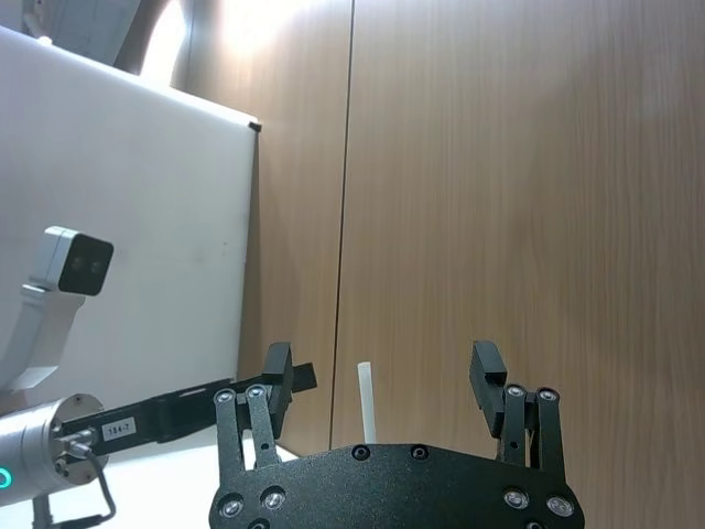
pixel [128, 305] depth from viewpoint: 872 mm
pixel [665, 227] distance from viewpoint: 380 mm
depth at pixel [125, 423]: 277 mm
